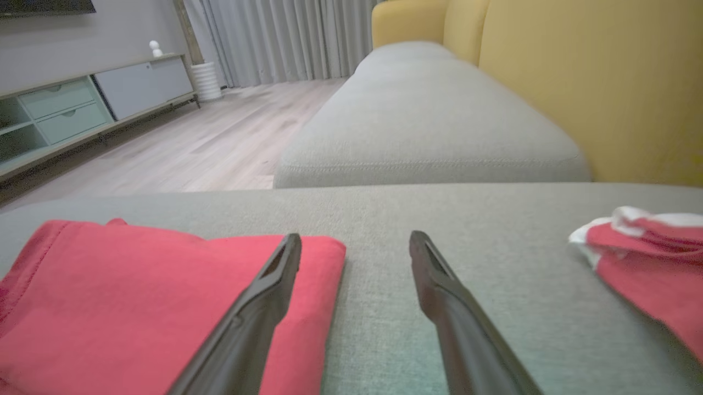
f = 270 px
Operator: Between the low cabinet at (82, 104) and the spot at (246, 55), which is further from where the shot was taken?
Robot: the spot at (246, 55)
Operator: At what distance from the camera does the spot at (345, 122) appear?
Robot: around 0.559 metres
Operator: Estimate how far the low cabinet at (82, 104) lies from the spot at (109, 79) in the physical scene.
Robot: around 0.268 metres
